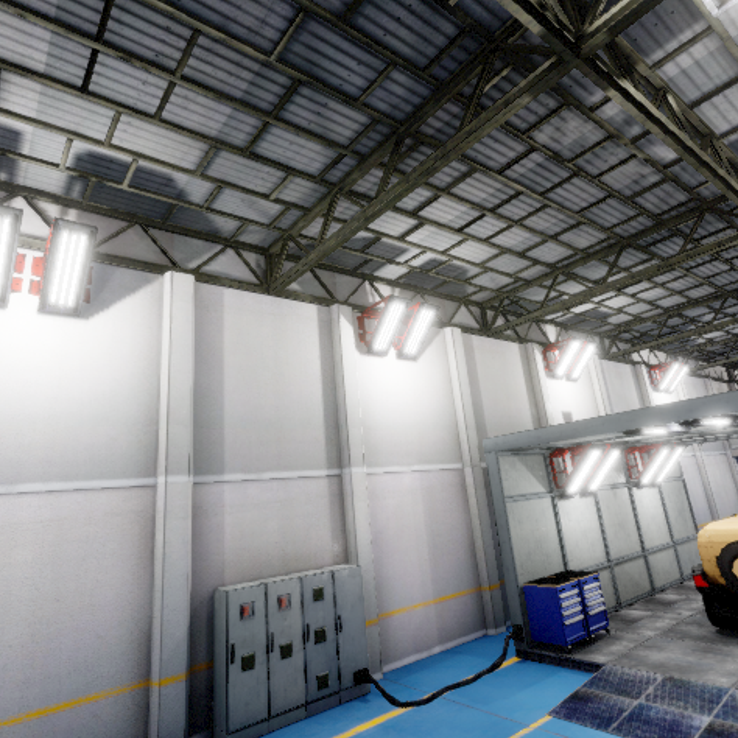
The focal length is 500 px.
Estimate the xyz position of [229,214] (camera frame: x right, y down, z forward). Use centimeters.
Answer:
(-281, -315, 993)

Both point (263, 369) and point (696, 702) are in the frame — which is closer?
point (696, 702)

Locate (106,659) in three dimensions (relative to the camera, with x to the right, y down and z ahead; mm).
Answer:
(-3949, 4349, 7792)

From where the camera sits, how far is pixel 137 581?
27.2 feet

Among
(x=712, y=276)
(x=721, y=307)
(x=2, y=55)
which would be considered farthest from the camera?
(x=721, y=307)

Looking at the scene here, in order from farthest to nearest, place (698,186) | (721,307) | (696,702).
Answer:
(721,307) → (698,186) → (696,702)

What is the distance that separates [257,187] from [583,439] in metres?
8.76

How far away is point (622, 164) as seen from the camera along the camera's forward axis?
9.34 m

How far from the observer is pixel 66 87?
661 centimetres

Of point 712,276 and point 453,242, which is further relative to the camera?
point 712,276

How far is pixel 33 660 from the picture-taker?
23.9 ft

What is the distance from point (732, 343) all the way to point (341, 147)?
2496 cm

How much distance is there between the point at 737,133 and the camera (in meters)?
8.73

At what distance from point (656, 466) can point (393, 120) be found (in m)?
12.8

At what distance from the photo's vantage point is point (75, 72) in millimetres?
6468

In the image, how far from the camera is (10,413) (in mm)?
7753

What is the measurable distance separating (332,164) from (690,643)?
11.3 meters

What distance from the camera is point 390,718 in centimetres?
843

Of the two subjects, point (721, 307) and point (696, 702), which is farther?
point (721, 307)

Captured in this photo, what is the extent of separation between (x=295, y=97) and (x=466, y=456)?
9.75 m

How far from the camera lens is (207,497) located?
30.4 feet

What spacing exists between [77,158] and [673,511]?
18.6m

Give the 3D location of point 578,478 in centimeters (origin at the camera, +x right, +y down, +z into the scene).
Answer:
(521, 269, 1248)
